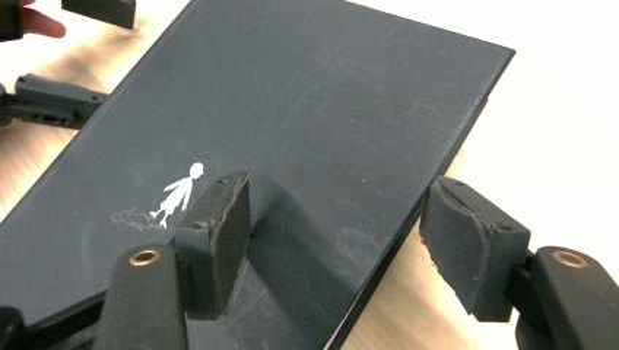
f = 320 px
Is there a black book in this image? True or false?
true
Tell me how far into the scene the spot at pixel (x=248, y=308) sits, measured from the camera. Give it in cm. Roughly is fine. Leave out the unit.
9
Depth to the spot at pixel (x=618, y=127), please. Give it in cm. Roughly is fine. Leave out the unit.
12
